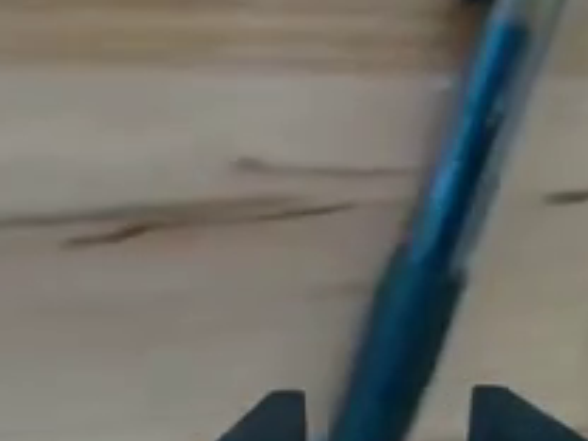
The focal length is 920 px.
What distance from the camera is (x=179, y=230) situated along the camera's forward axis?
0.128 m

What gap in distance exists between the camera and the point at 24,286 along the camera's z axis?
0.124 meters

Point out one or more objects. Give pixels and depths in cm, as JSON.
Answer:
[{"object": "silver-blue pen", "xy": [467, 179], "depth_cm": 13.2}]

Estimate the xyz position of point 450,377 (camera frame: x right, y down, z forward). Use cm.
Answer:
(2.5, 2.5, 14.4)

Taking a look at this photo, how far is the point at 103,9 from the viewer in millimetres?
118

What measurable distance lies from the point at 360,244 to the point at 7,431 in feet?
0.188

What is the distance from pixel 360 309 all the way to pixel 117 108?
4.6 centimetres

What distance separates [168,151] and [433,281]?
0.042 meters

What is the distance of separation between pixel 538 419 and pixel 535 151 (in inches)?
2.21

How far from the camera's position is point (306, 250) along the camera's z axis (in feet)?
0.437

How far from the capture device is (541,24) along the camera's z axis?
0.424 ft

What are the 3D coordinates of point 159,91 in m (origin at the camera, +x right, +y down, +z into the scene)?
(-0.018, -0.017, 0.122)

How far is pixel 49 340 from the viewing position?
127 millimetres

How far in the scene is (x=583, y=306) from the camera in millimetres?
147

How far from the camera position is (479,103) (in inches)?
5.12
